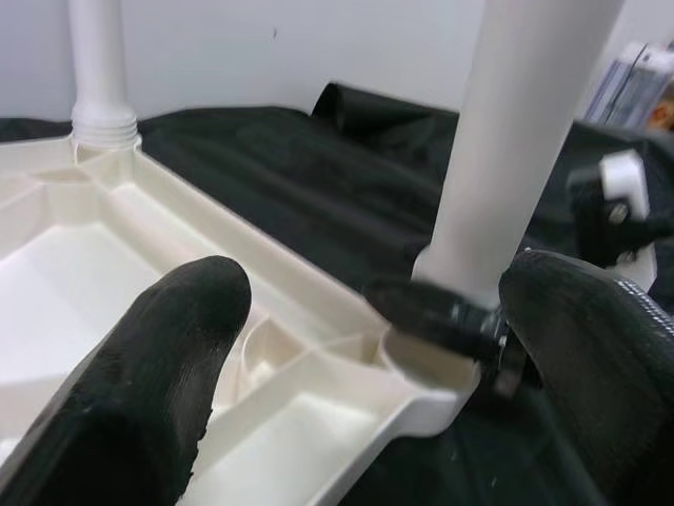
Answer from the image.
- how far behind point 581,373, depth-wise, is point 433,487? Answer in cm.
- 12.3 centimetres
